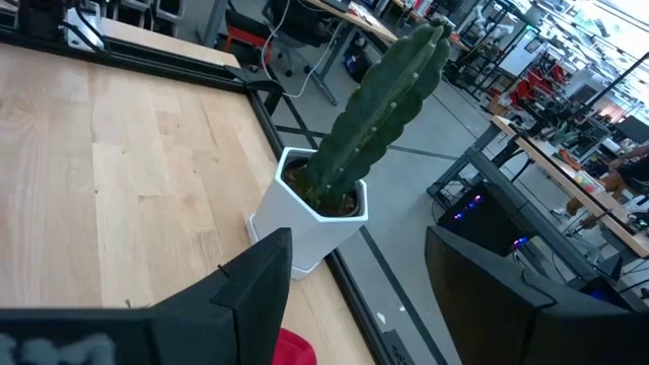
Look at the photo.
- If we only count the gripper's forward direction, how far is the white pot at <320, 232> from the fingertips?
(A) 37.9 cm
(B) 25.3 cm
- B
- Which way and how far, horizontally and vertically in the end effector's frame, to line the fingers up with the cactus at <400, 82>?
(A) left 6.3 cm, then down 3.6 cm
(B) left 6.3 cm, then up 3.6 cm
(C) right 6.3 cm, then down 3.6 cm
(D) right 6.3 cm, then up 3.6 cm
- D
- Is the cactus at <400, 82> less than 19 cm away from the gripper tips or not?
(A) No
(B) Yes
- A
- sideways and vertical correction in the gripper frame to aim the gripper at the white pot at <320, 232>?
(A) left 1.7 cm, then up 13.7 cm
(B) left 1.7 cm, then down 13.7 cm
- B
